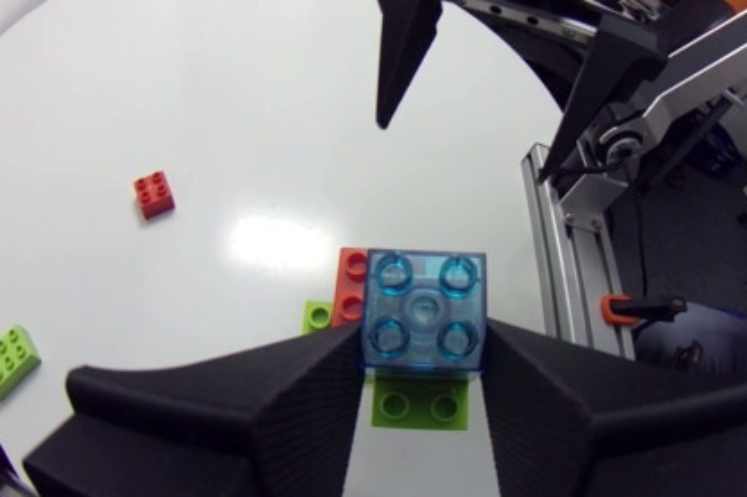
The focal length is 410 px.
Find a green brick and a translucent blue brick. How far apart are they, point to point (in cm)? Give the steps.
Green brick: pixel (421, 404), depth ≈ 11.1 cm
Translucent blue brick: pixel (424, 307), depth ≈ 9.7 cm
Difference across the image ≈ 3.3 cm
Depth difference = 11.1 − 9.7 = 1.4 cm
Total distance = √(difference across the image² + depth difference²) = √(3.3² + 1.4²) = 3.6 cm
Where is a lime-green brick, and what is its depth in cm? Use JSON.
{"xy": [316, 311], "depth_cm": 14.6}
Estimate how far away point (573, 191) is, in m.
0.395
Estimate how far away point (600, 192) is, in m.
0.396
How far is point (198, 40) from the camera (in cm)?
45.5
